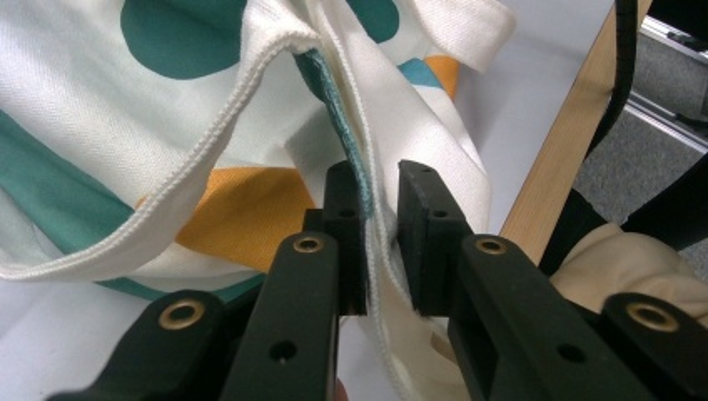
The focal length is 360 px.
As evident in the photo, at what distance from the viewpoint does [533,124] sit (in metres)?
0.240

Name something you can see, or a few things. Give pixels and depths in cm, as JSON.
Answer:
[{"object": "strap", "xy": [468, 25], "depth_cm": 21.9}]

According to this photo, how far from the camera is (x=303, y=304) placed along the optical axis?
0.060 metres

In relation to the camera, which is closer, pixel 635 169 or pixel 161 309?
pixel 161 309

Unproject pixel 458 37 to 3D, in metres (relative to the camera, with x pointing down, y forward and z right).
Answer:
(-0.100, 0.221, 0.064)

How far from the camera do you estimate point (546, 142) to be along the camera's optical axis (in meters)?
0.239

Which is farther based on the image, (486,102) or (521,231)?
(486,102)

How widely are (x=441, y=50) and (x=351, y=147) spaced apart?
0.530 ft

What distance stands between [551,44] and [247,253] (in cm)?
27.4

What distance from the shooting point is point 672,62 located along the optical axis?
1160mm

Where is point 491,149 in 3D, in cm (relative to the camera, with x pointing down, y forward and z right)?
(-3.2, 22.7, 8.7)

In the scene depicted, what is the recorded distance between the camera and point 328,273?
0.222 ft

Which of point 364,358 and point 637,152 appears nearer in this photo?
point 364,358

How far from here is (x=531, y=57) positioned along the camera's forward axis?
0.860 feet

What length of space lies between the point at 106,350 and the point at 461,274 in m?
0.160

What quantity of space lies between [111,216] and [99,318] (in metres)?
0.050

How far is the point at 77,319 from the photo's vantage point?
0.518 ft

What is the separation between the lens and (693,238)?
0.386m
